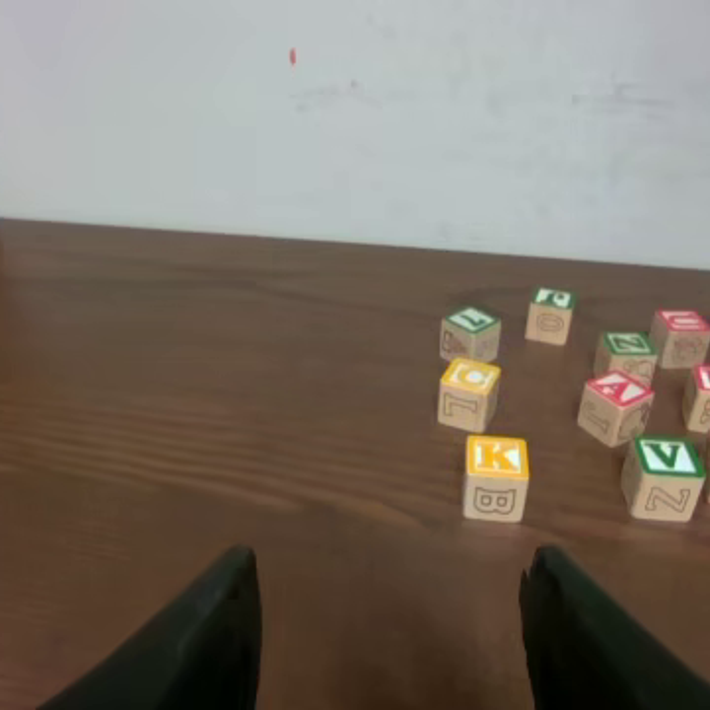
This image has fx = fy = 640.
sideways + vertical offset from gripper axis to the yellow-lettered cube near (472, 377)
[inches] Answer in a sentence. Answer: The gripper should go 2.0 inches to the right and 4.1 inches down.
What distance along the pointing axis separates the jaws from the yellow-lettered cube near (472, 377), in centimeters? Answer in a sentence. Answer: Along where the gripper points, the separation between its tips and the yellow-lettered cube near (472, 377) is 26.3 centimeters.
